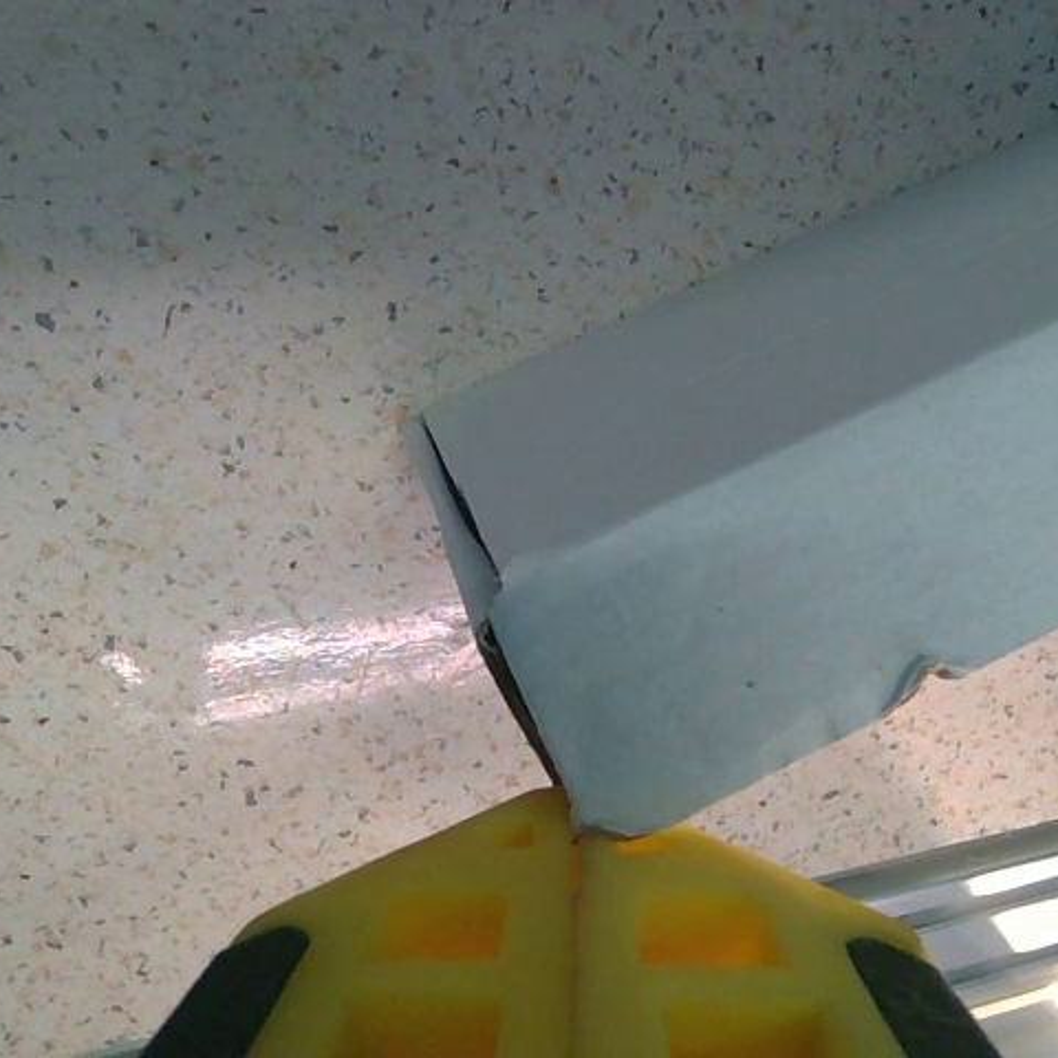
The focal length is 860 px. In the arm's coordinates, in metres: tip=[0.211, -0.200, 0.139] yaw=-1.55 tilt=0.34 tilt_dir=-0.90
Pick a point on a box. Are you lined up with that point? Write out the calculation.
Box: pixel (865, 461)
Where the gripper would land: (439, 530)
Offset right in the image: about 0.031 m
Offset up in the image: about 0.040 m
Image right, in the arm's axes = (cos(yaw), sin(yaw)) = (cos(-1.55), sin(-1.55)) = (0.021, -1.000)
Image up, in the arm's axes = (-sin(yaw), cos(yaw)) = (1.000, 0.021)
Move = offset right * image right + offset up * image up = 0.031 * (0.021, -1.000) + 0.040 * (1.000, 0.021) = (0.041, -0.030) m
Goal = tip + move = (0.211, -0.200) + (0.041, -0.030) = (0.252, -0.230) m
Length of the move = sqrt(0.041^2 + (-0.030)^2) = 0.051 m
Lined up (within 0.02 m)? 0.051 >= 0.02, so no
